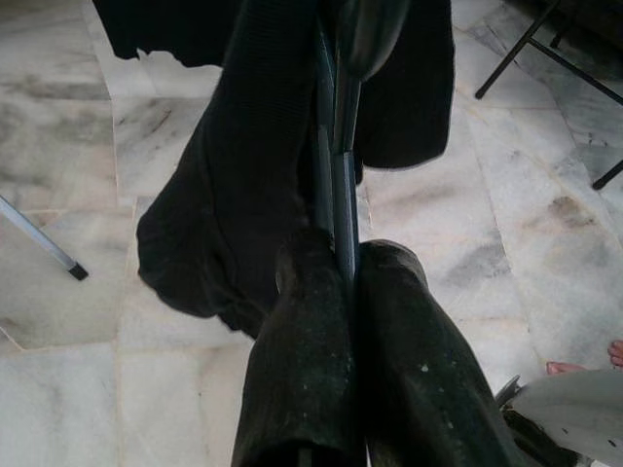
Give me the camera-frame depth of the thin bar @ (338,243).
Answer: 8.0 centimeters or so.
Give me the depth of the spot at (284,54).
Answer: 10.5 centimeters or so.
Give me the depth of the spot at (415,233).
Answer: 97.0 centimeters or so.
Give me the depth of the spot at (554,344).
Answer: 87.6 centimeters or so.
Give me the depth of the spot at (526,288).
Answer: 93.4 centimeters or so.
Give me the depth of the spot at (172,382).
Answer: 76.3 centimeters or so.
